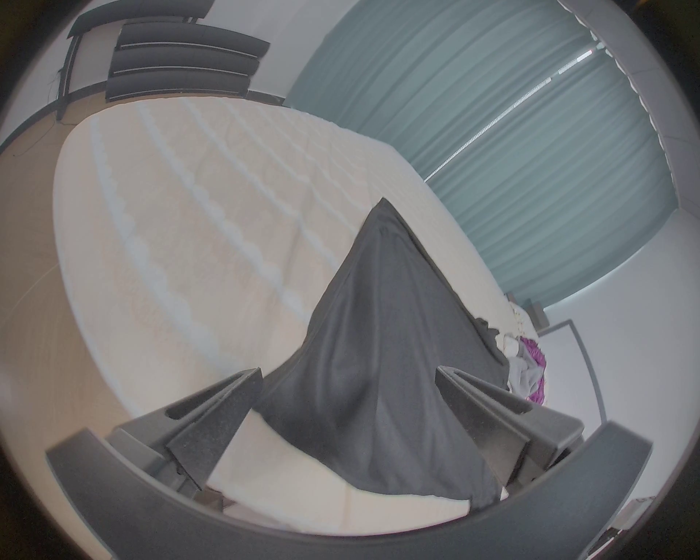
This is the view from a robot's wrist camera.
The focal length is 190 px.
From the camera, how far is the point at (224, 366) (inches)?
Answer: Approximately 4.3in.
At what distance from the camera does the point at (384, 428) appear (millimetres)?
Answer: Close to 154mm.
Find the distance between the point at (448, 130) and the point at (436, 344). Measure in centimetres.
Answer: I'd say 163.9cm.
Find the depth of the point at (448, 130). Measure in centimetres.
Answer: I'd say 111.7cm.
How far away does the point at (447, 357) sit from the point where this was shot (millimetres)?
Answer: That's 276mm.
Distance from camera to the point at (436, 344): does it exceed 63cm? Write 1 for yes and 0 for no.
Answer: 0
